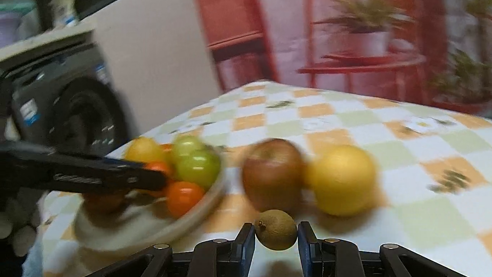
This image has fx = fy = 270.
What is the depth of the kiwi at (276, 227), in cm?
15.1
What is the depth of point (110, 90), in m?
1.067
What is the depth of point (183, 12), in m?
1.002
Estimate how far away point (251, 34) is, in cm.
78.9
